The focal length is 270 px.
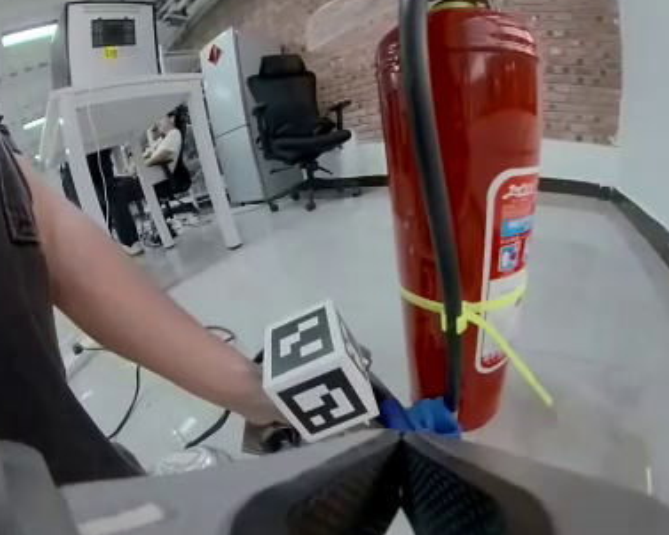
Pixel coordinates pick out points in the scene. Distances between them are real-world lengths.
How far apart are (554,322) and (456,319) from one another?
398 millimetres

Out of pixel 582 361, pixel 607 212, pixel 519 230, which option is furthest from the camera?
pixel 607 212

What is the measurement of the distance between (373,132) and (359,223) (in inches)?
50.14

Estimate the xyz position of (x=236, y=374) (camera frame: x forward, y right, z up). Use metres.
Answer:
(0.231, -0.090, -0.092)

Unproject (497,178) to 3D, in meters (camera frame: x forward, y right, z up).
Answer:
(0.148, 0.101, 0.060)

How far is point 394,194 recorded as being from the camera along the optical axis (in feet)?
0.687

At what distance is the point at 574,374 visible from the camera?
0.282 meters

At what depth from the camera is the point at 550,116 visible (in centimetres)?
123.5

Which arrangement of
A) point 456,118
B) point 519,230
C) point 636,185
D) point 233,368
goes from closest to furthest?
1. point 456,118
2. point 519,230
3. point 233,368
4. point 636,185

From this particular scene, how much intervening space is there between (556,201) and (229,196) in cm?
277.8

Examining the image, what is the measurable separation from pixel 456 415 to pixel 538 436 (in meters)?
0.122

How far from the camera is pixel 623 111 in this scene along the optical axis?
0.876m

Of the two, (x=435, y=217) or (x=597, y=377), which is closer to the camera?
(x=435, y=217)

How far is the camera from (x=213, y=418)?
0.390 m

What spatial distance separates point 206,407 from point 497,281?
0.474 m

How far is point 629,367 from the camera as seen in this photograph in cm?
24.5

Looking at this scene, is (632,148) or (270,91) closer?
(632,148)

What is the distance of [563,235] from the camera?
738mm

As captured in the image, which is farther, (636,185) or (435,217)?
(636,185)

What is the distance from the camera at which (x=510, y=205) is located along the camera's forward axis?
15.5 cm

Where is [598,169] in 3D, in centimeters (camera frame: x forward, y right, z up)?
(111.7, 156.3, 67.8)

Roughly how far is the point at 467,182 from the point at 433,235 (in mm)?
44

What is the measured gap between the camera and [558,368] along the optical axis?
11.90 inches
